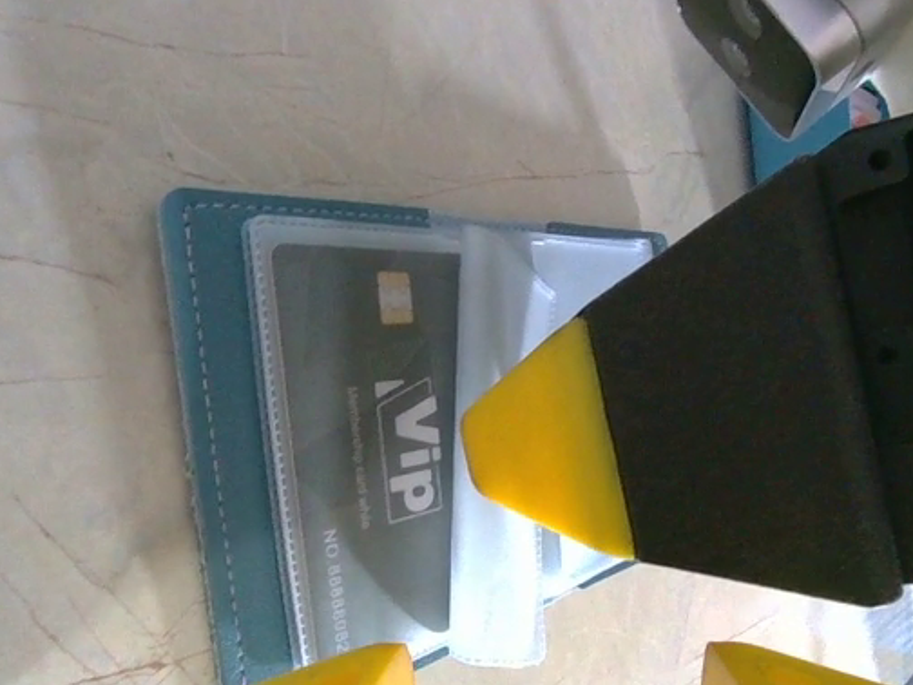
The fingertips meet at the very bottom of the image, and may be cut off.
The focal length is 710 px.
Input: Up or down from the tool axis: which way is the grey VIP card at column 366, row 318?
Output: Up
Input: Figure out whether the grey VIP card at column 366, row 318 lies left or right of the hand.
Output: Left
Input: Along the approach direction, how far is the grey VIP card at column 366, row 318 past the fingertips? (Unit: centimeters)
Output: 7.1 cm
